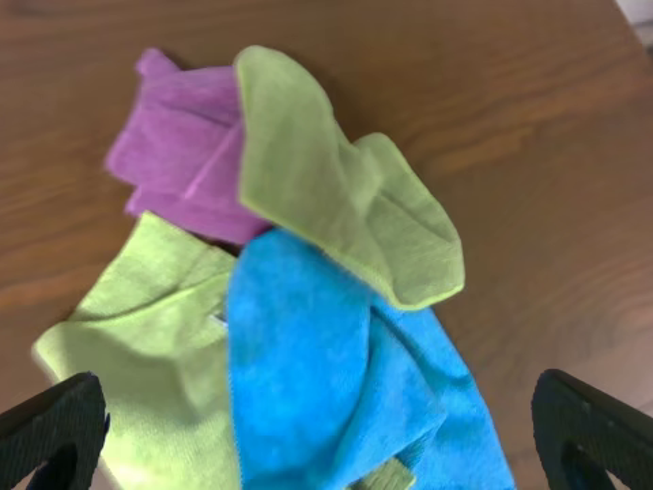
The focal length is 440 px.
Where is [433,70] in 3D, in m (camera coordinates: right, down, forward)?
(0.097, -0.160, 0.405)

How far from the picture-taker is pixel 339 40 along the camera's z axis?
1.309 ft

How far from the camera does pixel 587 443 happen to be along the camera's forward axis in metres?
0.078

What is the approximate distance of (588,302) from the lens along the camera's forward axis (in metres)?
0.368

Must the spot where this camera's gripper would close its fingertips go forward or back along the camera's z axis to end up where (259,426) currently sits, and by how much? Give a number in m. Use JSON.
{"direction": "forward", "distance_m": 0.165}

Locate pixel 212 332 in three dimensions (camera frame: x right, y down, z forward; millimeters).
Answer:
(-80, 61, 307)

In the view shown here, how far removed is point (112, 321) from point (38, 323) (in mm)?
54

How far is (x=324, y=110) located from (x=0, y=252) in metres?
0.257

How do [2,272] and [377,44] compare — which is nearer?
[2,272]

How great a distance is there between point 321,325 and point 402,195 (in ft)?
0.370

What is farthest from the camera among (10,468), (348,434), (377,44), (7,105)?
(377,44)

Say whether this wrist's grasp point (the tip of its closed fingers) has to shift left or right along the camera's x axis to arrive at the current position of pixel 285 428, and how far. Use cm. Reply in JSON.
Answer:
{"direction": "left", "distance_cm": 2.1}

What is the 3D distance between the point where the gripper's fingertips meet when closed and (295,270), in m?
0.186

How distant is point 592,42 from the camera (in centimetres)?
43.9

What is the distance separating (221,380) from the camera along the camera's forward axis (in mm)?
279

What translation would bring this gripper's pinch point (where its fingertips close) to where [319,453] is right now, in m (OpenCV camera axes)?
(-0.001, 0.086, 0.159)

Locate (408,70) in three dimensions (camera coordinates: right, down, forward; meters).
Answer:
(0.074, -0.158, 0.401)

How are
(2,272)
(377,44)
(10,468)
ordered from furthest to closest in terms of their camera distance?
(377,44)
(2,272)
(10,468)

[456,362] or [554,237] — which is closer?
[456,362]

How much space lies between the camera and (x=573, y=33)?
439 millimetres

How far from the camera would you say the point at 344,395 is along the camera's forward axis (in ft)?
0.866

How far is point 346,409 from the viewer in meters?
0.262

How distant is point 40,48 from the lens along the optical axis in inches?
14.09

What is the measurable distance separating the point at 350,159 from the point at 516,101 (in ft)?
0.703

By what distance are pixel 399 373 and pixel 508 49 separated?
12.96 inches

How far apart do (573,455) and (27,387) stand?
33.4cm

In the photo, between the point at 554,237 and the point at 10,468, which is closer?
the point at 10,468
